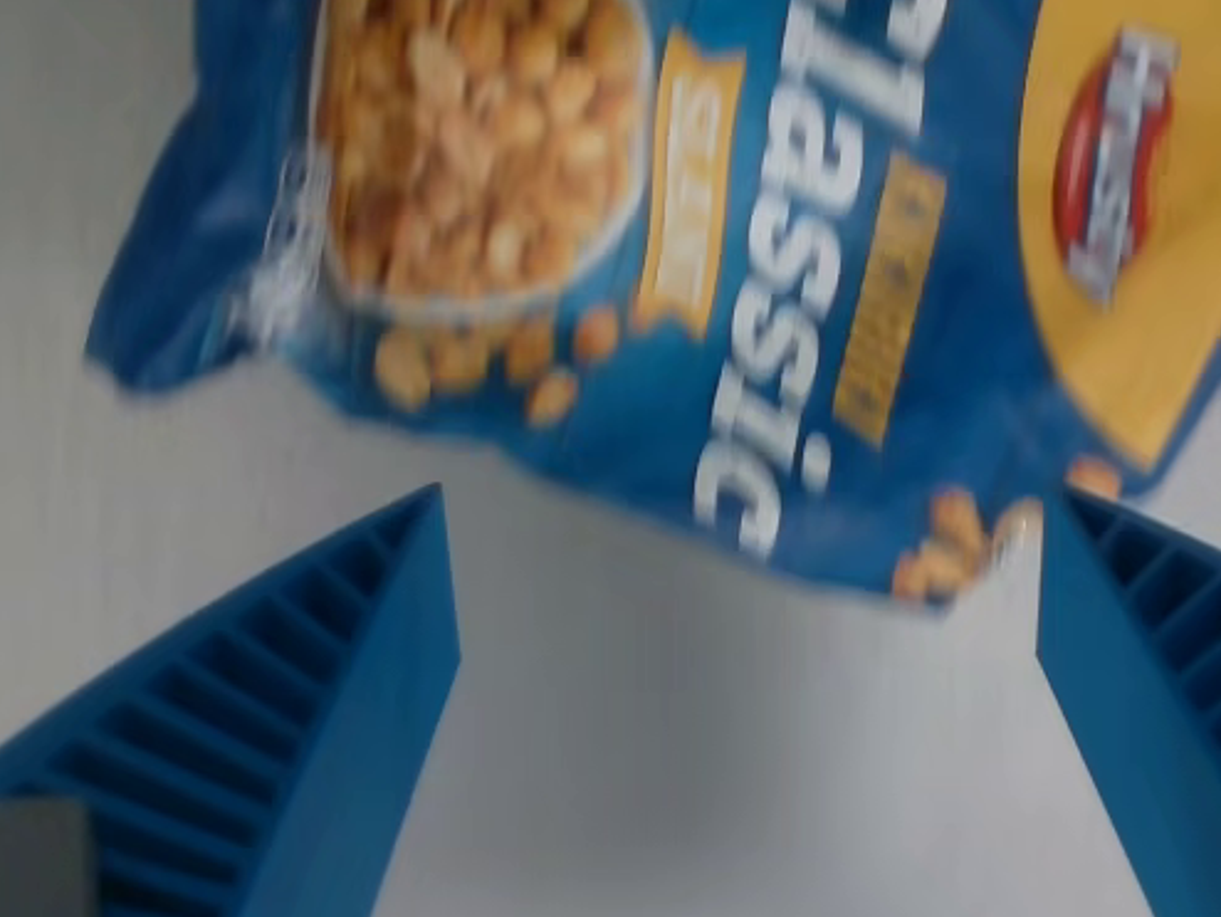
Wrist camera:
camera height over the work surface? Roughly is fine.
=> ~12 inches
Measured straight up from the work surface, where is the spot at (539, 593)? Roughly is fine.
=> ~0 inches
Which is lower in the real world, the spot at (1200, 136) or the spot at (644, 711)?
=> the spot at (644, 711)
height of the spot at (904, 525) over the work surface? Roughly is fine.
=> ~1 inch
